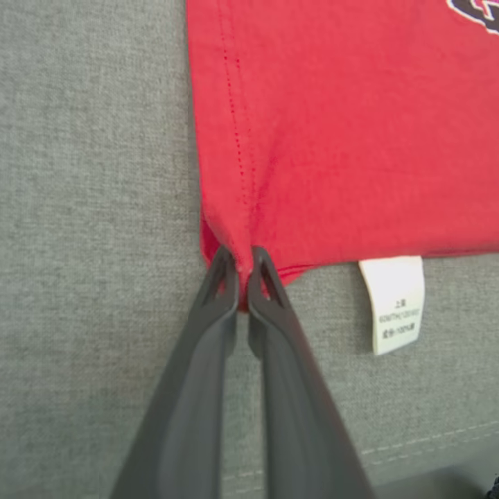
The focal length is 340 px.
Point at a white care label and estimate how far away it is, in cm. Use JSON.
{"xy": [392, 301], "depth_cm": 10.9}
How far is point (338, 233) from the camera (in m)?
0.113
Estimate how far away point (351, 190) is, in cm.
11.9
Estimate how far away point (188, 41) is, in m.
0.114
